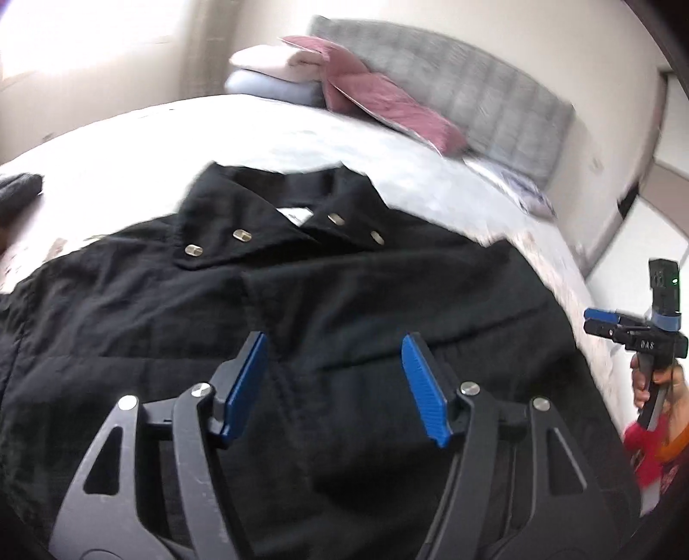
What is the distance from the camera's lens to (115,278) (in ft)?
0.57

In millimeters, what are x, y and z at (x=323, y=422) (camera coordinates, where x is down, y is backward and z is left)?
(99, -156, 8)

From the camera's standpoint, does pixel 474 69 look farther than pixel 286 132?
Yes

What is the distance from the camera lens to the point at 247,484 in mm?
115

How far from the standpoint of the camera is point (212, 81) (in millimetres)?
1608

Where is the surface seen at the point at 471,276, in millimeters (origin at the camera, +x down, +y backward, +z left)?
(4, -295, -167)

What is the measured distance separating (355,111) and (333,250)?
113.6 centimetres

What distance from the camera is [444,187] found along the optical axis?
64.9cm

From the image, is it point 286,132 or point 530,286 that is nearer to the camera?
point 530,286

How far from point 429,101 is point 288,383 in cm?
153.1

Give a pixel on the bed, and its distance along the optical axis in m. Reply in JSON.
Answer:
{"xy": [267, 142], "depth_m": 0.600}

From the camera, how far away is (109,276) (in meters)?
0.17

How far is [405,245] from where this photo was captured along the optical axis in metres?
0.30

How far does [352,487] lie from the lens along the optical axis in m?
0.13

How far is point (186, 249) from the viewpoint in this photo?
0.21 meters

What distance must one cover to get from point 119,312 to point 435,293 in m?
0.30

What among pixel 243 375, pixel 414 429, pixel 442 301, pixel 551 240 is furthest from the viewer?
pixel 551 240

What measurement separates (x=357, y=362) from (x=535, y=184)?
4.913 feet
